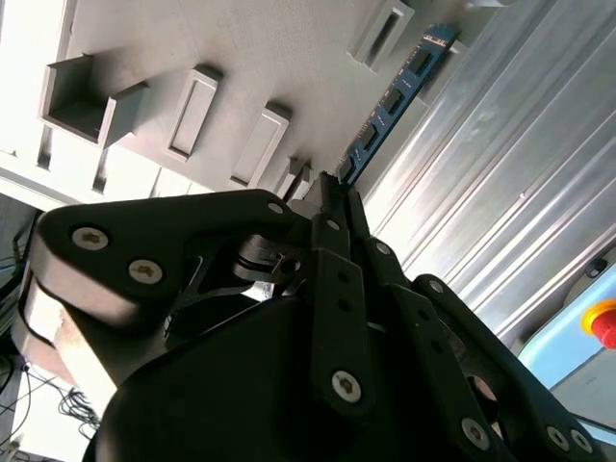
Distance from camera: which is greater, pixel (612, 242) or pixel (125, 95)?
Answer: Pixel (612, 242) is deeper.
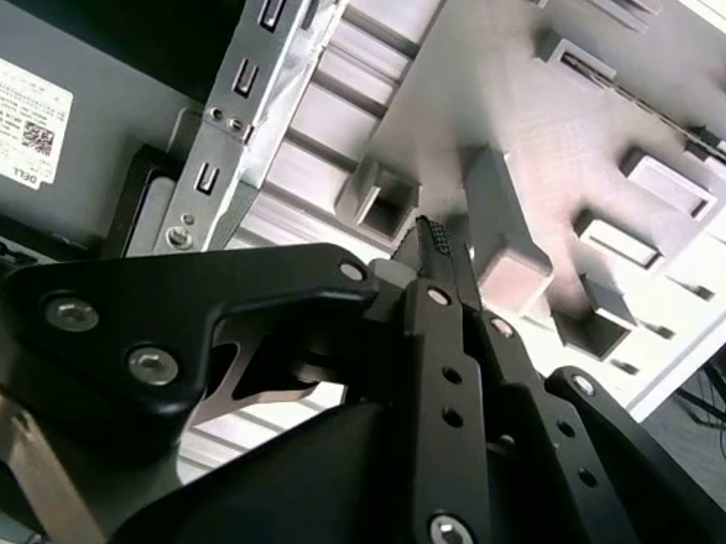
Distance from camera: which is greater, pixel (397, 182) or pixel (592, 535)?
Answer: Pixel (397, 182) is deeper.
